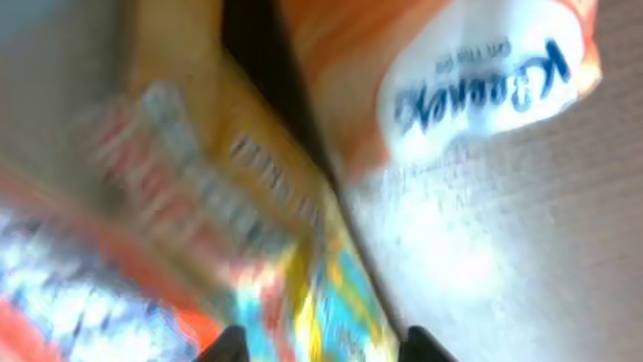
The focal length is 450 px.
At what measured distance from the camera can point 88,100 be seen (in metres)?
0.093

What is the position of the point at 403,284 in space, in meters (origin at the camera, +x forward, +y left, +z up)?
(0.127, -0.023, -0.030)

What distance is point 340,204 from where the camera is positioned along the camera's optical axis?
11.2 cm

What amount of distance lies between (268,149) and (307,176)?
12 mm

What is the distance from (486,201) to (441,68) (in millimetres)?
51

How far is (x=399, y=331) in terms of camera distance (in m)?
0.137

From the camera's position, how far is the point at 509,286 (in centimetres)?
12.8

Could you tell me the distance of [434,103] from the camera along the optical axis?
7.6cm

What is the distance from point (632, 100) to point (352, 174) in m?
0.065

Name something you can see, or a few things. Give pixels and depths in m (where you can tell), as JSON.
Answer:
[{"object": "yellow snack packet", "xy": [85, 262]}, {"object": "orange packet", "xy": [479, 78], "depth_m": 0.073}]

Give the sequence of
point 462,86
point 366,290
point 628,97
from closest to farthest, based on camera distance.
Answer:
point 462,86 → point 628,97 → point 366,290

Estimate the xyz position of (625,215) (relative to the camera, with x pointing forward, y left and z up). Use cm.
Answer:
(11.6, -8.0, -0.9)

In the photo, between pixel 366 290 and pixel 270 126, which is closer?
pixel 270 126

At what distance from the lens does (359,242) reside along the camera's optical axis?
0.118m

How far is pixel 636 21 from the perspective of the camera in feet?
0.297

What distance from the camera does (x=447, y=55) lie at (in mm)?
73
